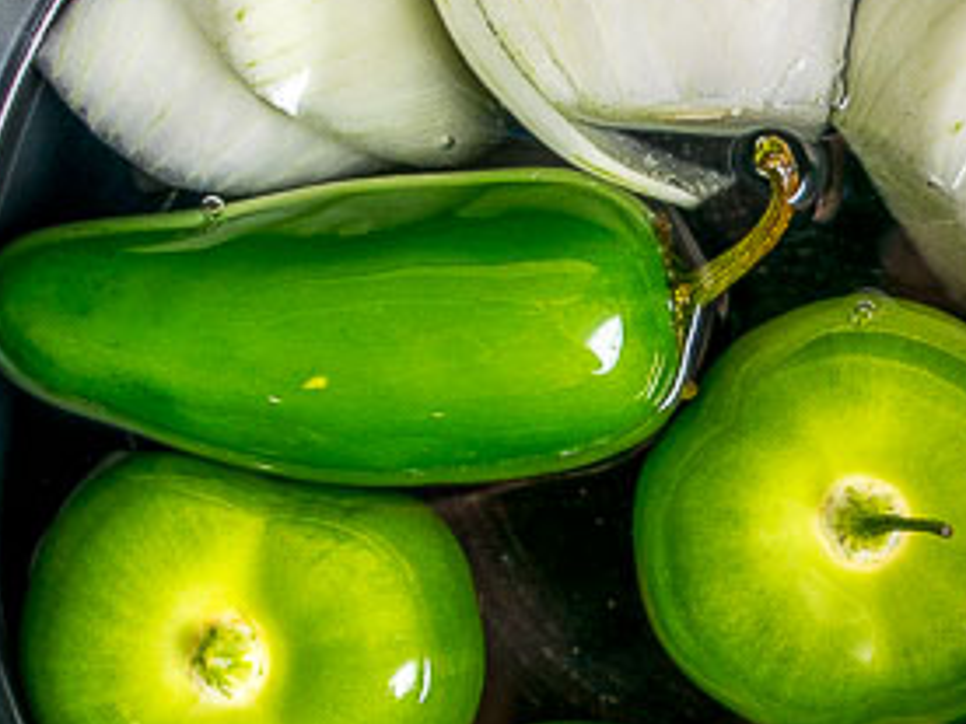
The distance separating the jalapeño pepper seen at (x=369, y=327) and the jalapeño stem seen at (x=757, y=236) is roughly 4.4 cm.
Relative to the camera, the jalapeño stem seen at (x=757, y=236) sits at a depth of 35.2 cm.
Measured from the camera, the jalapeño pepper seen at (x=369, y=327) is 34.0 cm away.
